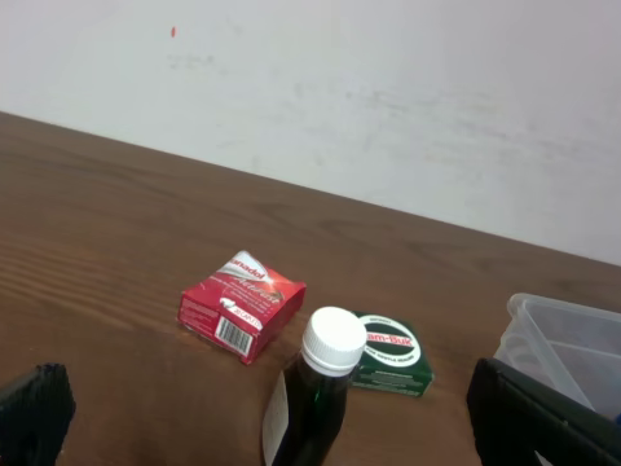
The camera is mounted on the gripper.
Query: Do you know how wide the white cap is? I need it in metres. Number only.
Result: 0.028
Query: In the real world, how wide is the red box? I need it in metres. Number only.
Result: 0.073
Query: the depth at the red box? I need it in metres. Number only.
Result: 0.318
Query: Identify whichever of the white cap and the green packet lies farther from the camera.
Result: green packet
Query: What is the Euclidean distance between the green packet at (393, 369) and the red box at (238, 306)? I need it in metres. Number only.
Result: 0.126
